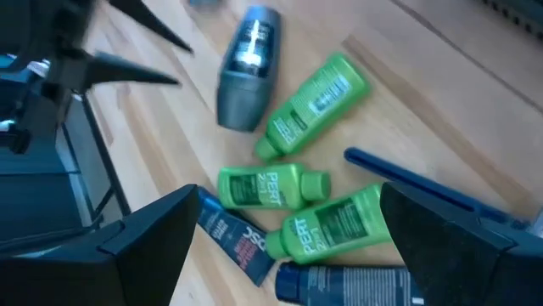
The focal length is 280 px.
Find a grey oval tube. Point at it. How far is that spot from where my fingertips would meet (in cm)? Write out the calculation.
Where the fingertips would meet: at (297, 199), depth ≈ 10.9 cm
Grey oval tube: at (246, 76), depth ≈ 22.3 cm
Forward = object depth − fingertip depth = 22.3 − 10.9 = 11.4 cm
Right of the fingertips ≈ -3.0 cm
Down from the fingertips ≈ -7.9 cm
Straight-line distance = √(forward² + right² + down²) = √(11.4² + (-3.0)² + (-7.9)²) = 14.2 cm
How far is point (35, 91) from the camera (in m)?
0.196
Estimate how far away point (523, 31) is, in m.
0.156
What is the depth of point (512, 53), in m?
0.158
